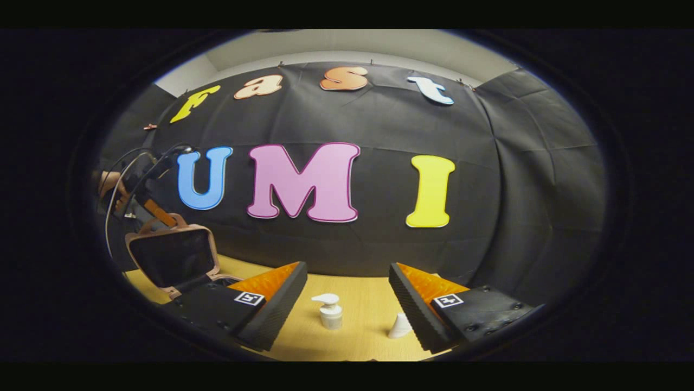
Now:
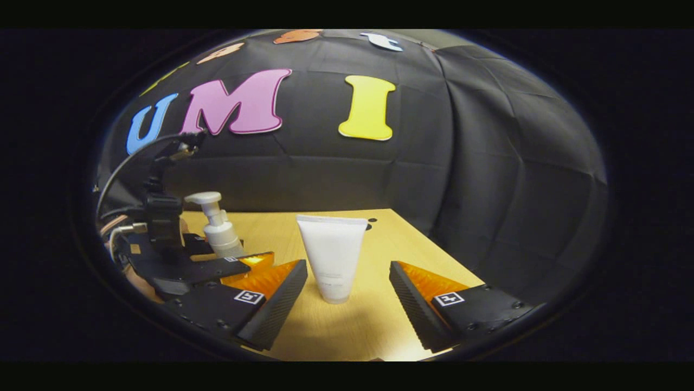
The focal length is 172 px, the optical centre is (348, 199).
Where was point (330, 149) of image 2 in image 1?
[397, 236]
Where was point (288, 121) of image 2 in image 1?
[362, 212]
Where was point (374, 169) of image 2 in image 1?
[430, 250]
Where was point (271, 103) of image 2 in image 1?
[346, 193]
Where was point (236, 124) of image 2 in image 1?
[314, 211]
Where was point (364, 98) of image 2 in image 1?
[428, 184]
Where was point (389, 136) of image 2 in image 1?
[446, 222]
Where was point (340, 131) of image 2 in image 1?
[407, 223]
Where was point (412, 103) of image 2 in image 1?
[468, 181]
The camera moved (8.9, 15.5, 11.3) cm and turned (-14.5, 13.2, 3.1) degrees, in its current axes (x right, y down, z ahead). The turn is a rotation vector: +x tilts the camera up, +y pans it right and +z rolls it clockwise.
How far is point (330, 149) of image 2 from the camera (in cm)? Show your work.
In image 1: (397, 236)
Lens distortion: too large to triangulate
Estimated depth ≈ 48.1 cm
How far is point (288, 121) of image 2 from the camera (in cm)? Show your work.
In image 1: (362, 212)
Lens distortion: too large to triangulate
Estimated depth ≈ 41.4 cm
